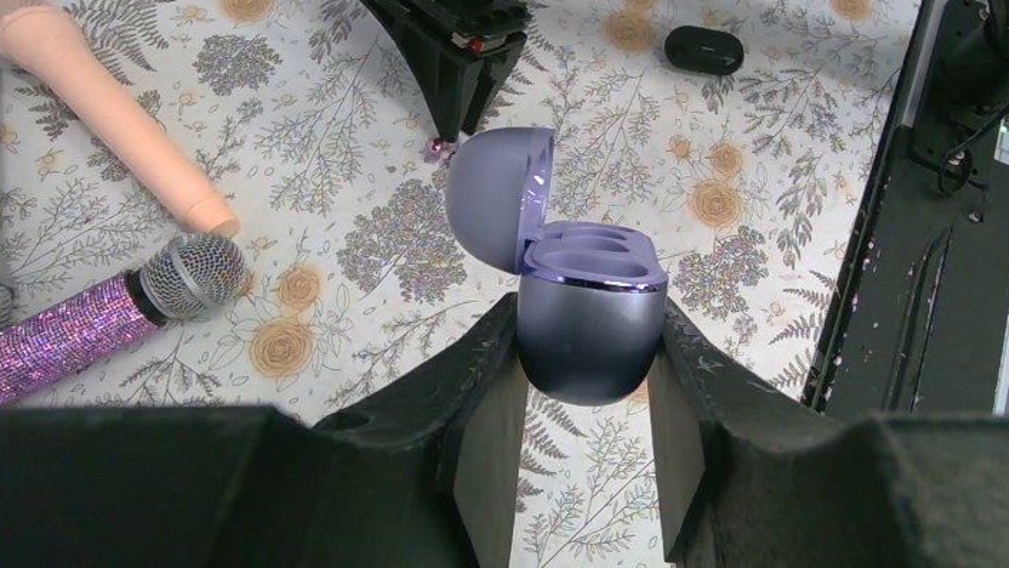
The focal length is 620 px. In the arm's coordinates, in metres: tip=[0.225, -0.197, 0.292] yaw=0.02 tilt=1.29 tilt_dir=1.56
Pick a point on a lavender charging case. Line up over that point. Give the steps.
Lavender charging case: at (595, 278)
Going straight down, the gripper lands at: (587, 308)
Error right in the image ~ -0.003 m
Error up in the image ~ -0.009 m, after correcting for the viewing angle (in raw pixels, the point is above the landing spot)
Image right, in the arm's axes = (cos(yaw), sin(yaw)) = (cos(0.02), sin(0.02)) = (1.000, 0.020)
Image up, in the arm's axes = (-sin(yaw), cos(yaw)) = (-0.020, 1.000)
Move = error right * image right + error up * image up = -0.003 * (1.000, 0.020) + (-0.009) * (-0.020, 1.000) = (-0.003, -0.009) m
Goal = tip + move = (0.225, -0.197) + (-0.003, -0.009) = (0.222, -0.206) m
Length of the move = sqrt((-0.003)**2 + (-0.009)**2) = 0.009 m
Lined up before moving (within 0.02 m)? 0.009 < 0.02, so yes
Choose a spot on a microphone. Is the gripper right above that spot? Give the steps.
Microphone: at (190, 278)
Going straight down, the gripper lands at: (587, 308)
Error right in the image ~ -0.216 m
Error up in the image ~ 0.077 m
Image right, in the arm's axes = (cos(yaw), sin(yaw)) = (cos(0.02), sin(0.02)) = (1.000, 0.020)
Image up, in the arm's axes = (-sin(yaw), cos(yaw)) = (-0.020, 1.000)
Move = error right * image right + error up * image up = -0.216 * (1.000, 0.020) + 0.077 * (-0.020, 1.000) = (-0.218, 0.073) m
Goal = tip + move = (0.225, -0.197) + (-0.218, 0.073) = (0.007, -0.124) m
Length of the move = sqrt((-0.218)**2 + 0.073**2) = 0.230 m
Lined up (within 0.02 m)? 0.230 >= 0.02, so no
